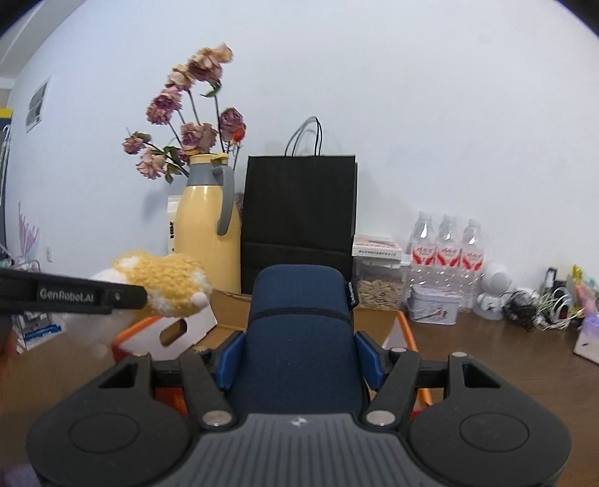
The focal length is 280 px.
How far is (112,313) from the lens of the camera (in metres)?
0.140

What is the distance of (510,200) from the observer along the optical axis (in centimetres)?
54.0

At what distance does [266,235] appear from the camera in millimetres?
616

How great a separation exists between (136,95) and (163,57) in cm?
17.5

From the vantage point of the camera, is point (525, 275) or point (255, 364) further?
point (525, 275)

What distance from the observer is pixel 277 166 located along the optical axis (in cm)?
58.4

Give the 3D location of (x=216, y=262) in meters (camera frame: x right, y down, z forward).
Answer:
(-0.157, -0.016, 0.510)

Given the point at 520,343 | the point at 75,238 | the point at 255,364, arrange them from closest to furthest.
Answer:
the point at 255,364 → the point at 520,343 → the point at 75,238

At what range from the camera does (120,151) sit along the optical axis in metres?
0.816

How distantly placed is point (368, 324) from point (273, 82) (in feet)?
2.153

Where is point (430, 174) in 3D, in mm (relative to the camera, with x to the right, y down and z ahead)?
(313, -231, 589)

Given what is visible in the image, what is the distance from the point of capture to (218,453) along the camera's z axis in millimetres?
44

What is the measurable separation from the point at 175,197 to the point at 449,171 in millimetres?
668

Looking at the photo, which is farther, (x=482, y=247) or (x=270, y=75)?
(x=270, y=75)

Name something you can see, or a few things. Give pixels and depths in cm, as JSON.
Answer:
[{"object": "tin", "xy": [434, 306], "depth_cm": 52.2}, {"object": "navy blue pouch", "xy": [300, 337], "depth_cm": 12.8}, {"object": "orange box", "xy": [406, 329], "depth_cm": 33.4}, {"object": "plush toy", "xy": [164, 281], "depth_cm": 19.9}]

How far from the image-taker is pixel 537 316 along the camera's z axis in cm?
49.6

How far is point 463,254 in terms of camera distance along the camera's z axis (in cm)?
56.4

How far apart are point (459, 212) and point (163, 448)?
70.7 centimetres
